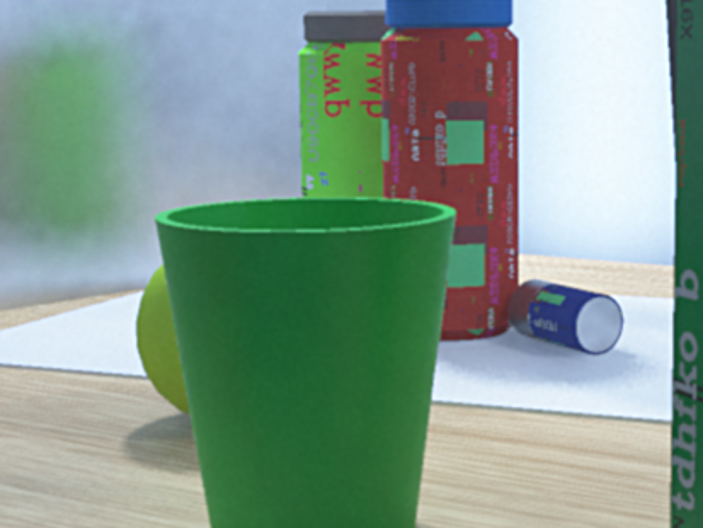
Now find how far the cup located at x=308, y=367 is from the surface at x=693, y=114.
11.5 cm
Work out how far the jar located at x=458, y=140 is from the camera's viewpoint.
68.9 cm
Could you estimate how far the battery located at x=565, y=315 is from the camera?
66.9 cm
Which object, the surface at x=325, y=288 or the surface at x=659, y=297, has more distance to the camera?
the surface at x=659, y=297
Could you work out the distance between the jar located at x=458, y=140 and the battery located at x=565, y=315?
8.8 cm
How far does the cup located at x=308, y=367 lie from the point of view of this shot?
40.8 cm
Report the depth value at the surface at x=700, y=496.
37.8 cm
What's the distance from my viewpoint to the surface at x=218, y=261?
40.6 cm
